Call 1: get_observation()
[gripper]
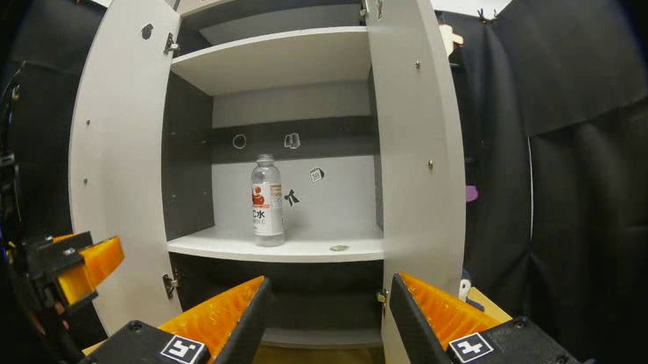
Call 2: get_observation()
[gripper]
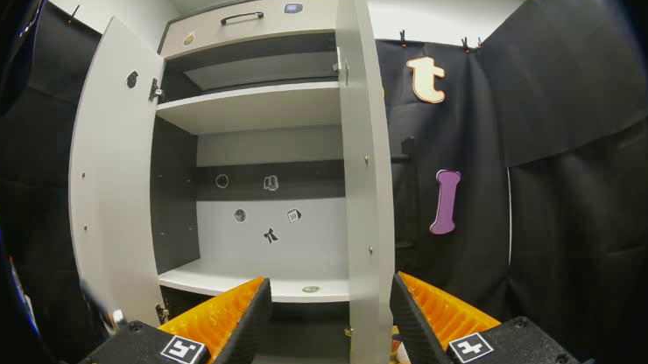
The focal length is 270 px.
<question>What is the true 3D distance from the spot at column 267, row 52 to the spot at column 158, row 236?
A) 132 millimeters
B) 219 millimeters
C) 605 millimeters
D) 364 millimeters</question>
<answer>C) 605 millimeters</answer>
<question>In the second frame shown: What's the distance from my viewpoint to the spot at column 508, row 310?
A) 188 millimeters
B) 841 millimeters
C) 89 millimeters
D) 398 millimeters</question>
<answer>B) 841 millimeters</answer>
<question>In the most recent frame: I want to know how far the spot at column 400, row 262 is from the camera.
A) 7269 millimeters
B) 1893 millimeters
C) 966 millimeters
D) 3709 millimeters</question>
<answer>C) 966 millimeters</answer>
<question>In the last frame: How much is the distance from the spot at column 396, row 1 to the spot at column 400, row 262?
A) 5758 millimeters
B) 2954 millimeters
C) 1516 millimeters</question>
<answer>C) 1516 millimeters</answer>
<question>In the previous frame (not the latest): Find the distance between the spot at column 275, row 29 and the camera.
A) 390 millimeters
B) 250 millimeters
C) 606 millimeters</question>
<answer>C) 606 millimeters</answer>
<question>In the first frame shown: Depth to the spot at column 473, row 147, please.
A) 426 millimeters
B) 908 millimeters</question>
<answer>B) 908 millimeters</answer>
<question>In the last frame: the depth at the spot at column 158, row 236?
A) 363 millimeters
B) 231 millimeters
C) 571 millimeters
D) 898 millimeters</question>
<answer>C) 571 millimeters</answer>
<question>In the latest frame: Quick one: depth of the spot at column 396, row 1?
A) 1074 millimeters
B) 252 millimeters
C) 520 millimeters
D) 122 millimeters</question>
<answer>A) 1074 millimeters</answer>
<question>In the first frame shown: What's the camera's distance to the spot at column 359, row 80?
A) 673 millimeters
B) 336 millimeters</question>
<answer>A) 673 millimeters</answer>
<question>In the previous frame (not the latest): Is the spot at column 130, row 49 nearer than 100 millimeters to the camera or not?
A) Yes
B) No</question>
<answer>B) No</answer>
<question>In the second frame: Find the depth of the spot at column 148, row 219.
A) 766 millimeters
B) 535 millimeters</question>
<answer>B) 535 millimeters</answer>
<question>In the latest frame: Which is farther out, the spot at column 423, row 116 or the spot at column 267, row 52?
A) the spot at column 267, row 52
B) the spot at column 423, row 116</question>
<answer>B) the spot at column 423, row 116</answer>
